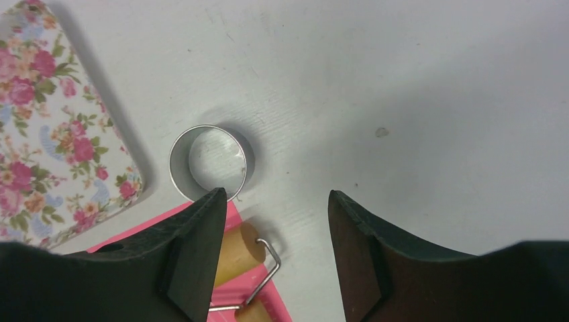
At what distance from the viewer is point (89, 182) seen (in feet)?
0.973

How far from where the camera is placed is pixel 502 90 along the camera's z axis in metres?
0.240

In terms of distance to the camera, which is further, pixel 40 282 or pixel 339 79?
pixel 339 79

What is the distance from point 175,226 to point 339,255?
68 millimetres

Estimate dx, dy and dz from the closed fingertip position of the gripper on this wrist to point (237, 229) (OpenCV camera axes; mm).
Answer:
(-36, 43, 108)

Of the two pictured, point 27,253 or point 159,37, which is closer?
point 27,253

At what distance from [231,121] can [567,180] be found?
294 mm

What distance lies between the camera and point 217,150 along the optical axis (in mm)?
278

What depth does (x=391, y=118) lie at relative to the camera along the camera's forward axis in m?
0.254

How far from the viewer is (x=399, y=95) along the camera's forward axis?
0.824 feet

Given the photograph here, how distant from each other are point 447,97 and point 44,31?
382 mm

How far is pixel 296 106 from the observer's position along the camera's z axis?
264mm

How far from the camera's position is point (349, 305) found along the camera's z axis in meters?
0.104

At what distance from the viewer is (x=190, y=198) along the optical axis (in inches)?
10.29

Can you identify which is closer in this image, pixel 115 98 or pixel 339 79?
pixel 339 79

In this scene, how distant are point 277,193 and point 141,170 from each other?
0.452ft

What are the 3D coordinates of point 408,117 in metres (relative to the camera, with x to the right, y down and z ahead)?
(0.110, -0.037, 0.252)

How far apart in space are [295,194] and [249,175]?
4.6 cm

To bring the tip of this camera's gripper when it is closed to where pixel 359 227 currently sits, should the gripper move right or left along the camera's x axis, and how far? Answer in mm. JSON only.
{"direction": "right", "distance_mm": 28}

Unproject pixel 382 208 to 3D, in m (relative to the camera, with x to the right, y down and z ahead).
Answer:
(0.091, 0.044, 0.265)

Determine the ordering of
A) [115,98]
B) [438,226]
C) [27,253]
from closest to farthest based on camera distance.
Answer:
[27,253] < [438,226] < [115,98]

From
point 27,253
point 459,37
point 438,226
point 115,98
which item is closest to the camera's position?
point 27,253

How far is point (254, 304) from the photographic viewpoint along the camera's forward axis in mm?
278

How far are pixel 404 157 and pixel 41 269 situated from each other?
260 mm

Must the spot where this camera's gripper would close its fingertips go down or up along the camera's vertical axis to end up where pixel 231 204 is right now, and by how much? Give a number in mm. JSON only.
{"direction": "down", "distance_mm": 24}

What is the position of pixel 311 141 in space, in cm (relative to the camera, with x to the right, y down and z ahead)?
(2.6, -1.7, 26.6)

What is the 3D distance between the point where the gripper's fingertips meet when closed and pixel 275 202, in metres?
0.130
